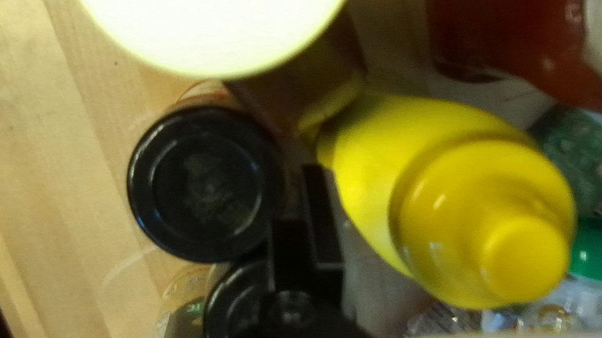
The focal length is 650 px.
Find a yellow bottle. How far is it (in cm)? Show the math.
Location: (454, 193)
Edge pixels: (381, 256), (524, 134)
Size in the image = √((524 - 381)² + (256 - 134)²) = 188 px
Actual size ≈ 4.5 cm
Distance = focal length × actual size / size in the image = 650 × 4.5 / 188 = 15.6 cm
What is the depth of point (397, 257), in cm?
16.4
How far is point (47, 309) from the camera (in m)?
0.300
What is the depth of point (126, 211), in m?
0.290
